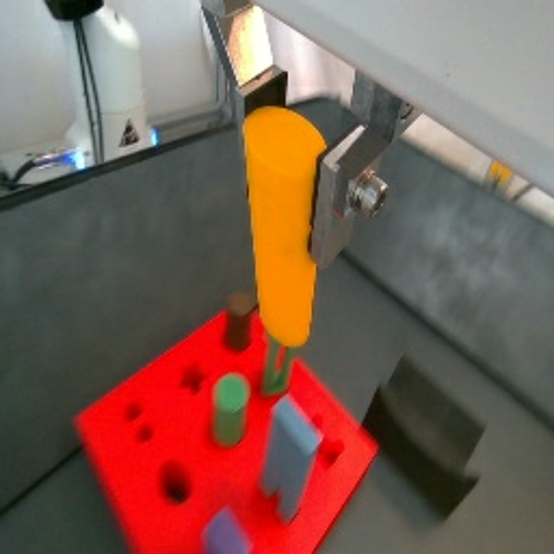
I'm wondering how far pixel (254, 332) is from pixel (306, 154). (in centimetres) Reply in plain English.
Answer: The distance from pixel (306, 154) to pixel (254, 332) is 34.6 cm.
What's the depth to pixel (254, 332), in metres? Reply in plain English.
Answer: Pixel (254, 332) appears at a camera distance of 0.451 m.
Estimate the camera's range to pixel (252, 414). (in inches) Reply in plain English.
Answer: The camera sees pixel (252, 414) at a depth of 15.0 in.
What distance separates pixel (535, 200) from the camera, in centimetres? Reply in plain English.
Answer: From the viewpoint of this photo, pixel (535, 200) is 60.8 cm away.
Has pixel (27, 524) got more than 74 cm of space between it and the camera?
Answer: no
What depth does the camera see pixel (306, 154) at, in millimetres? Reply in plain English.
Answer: The range from the camera to pixel (306, 154) is 118 mm.
